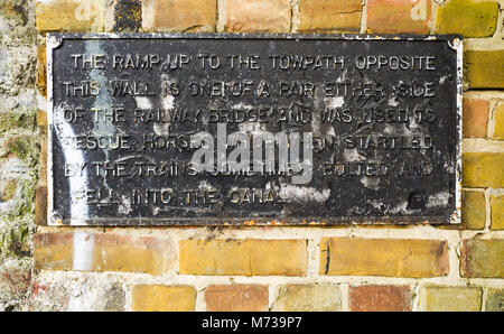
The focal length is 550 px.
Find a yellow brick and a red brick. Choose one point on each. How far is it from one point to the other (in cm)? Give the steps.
Yellow brick: pixel (101, 252), depth: about 88.9 cm
Red brick: pixel (236, 298), depth: about 89.1 cm
Difference in the image plane: about 23.2 cm
Depth difference = 89.1 - 88.9 = 0.2 cm
Total distance = sqrt(difference in the image plane^2 + depth difference^2) = sqrt(23.2^2 + 0.2^2) = 23.2 cm
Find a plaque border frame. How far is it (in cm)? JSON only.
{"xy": [260, 221], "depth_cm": 88.3}
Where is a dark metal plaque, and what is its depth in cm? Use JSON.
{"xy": [252, 128], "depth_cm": 87.6}
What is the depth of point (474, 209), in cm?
89.0
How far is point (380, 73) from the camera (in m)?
0.88
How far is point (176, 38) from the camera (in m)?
0.87
